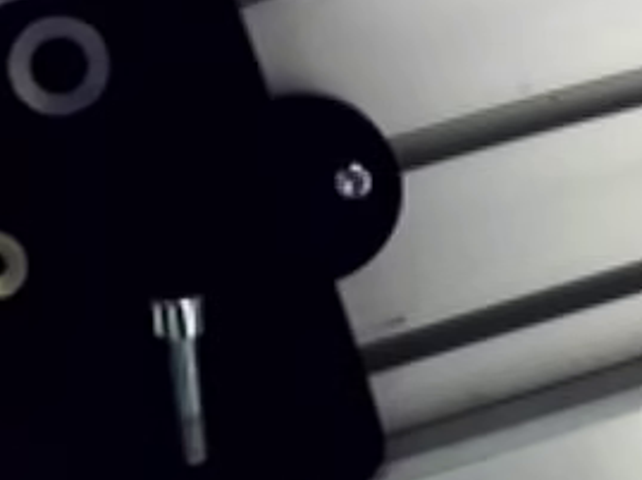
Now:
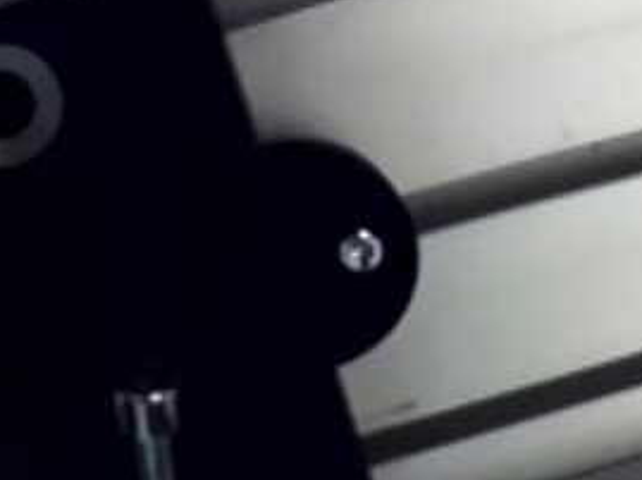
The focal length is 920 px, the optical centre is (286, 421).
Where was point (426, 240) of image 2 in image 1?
[408, 176]
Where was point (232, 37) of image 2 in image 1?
[247, 10]
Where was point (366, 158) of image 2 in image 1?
[357, 107]
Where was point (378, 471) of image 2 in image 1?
[375, 379]
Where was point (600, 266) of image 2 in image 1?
[559, 197]
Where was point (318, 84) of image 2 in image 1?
[317, 48]
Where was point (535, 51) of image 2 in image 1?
[495, 18]
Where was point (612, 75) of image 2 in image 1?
[561, 36]
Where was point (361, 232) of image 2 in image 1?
[353, 165]
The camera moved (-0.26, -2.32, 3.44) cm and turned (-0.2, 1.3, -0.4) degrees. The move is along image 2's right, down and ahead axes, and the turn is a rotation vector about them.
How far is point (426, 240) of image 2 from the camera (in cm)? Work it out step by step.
In image 1: (408, 176)
Lens distortion: too large to triangulate
Depth by eye ~ 17.9 cm
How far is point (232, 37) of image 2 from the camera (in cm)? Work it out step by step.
In image 1: (247, 10)
Lens distortion: too large to triangulate
Depth by eye ~ 15.7 cm
